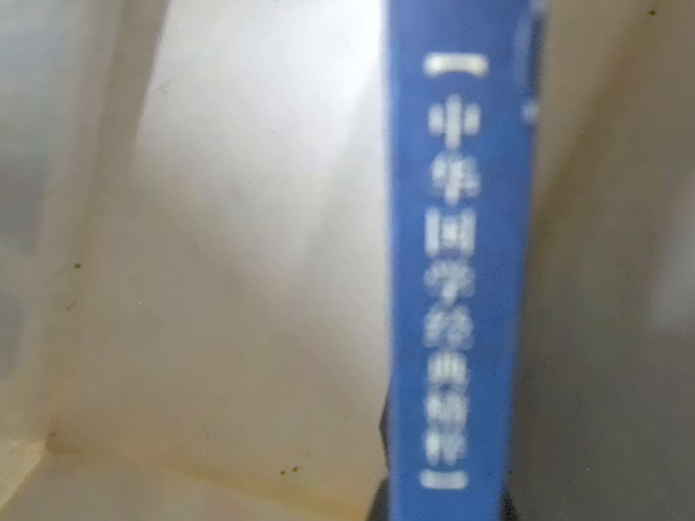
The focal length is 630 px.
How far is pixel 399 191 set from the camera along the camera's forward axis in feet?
0.15

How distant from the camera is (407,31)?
41mm

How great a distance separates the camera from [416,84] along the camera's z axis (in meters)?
0.04

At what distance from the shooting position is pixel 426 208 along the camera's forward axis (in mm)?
46

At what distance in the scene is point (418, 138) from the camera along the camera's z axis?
44 mm
